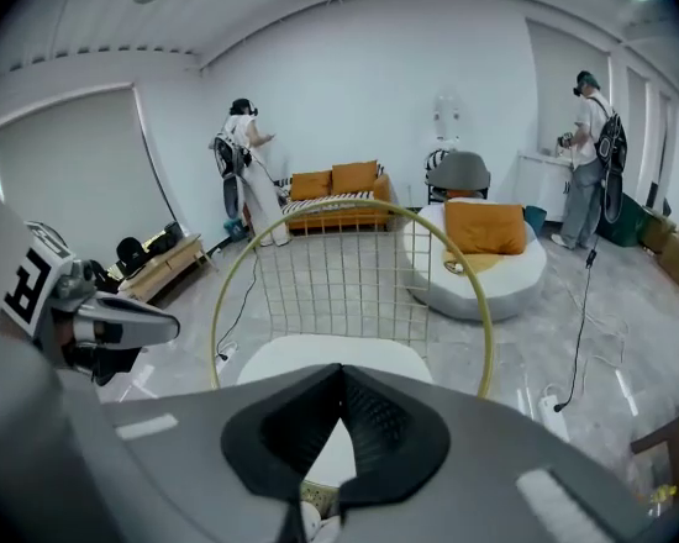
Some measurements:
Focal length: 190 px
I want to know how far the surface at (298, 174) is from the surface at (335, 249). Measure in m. 1.19
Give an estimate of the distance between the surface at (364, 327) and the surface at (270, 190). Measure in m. 1.61
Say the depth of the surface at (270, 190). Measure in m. 1.77
